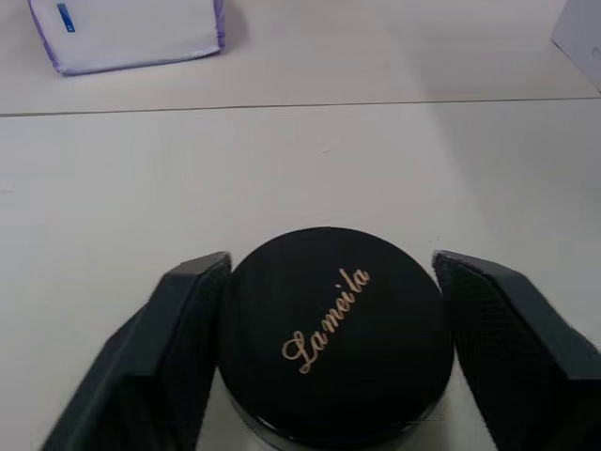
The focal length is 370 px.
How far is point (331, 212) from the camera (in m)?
0.14
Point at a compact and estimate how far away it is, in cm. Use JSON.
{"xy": [336, 345], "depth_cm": 7.2}
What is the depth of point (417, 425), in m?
0.07
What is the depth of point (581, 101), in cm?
20.3
